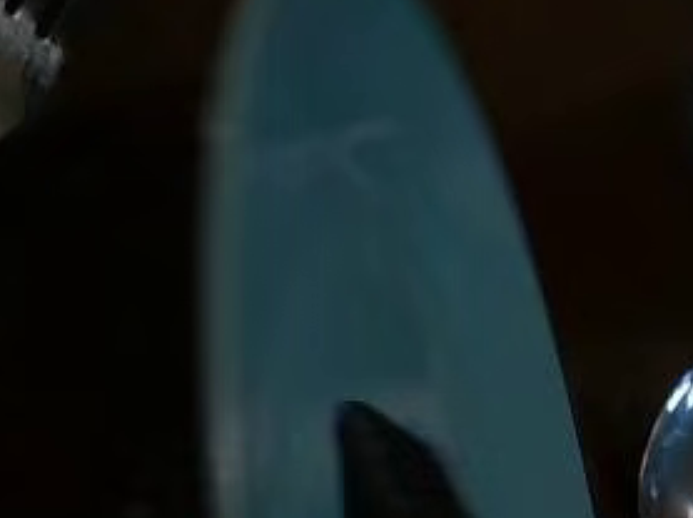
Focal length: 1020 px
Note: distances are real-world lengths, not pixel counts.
How far is the point at <464, 292> located from the point at <417, 168>? Answer: 2.9cm
Tell me the distance from the viewpoint to the point at <514, 407>. Answer: 22.0cm
Of the point at <417, 168> and the point at <574, 444>, which sits deeper in the scene? Answer: the point at <574, 444>
